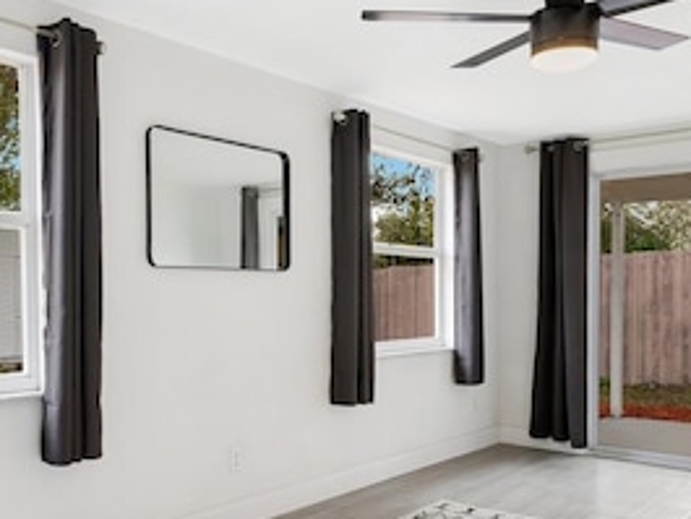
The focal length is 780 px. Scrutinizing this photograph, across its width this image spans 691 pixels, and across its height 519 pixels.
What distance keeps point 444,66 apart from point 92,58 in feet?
6.23

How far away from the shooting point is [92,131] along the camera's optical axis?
3.09m

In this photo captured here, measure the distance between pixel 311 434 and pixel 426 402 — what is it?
4.17ft

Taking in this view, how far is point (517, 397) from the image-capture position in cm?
630

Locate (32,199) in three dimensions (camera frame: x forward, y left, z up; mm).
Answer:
(3107, 1295, 244)

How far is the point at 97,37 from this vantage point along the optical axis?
10.7 ft

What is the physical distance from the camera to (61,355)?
2.94 m

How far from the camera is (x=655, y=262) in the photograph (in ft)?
20.2

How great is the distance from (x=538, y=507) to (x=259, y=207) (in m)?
2.30

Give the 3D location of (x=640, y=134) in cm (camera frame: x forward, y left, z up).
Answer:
(589, -209, 89)

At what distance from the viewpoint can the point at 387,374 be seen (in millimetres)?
5061

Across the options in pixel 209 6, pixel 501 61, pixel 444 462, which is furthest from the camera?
pixel 444 462

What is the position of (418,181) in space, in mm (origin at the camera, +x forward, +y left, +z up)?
(5706, -502, 551)

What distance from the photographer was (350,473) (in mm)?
4688

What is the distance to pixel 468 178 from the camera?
226 inches

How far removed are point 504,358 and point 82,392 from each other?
409 centimetres

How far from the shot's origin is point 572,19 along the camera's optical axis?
274cm

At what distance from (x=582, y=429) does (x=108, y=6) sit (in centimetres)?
443

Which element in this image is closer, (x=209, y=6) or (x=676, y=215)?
(x=209, y=6)

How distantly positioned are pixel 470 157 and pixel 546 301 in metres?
1.24

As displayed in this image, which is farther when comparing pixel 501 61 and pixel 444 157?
pixel 444 157

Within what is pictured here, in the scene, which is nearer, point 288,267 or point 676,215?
point 288,267

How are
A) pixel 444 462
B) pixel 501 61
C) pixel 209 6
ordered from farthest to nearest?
pixel 444 462, pixel 501 61, pixel 209 6
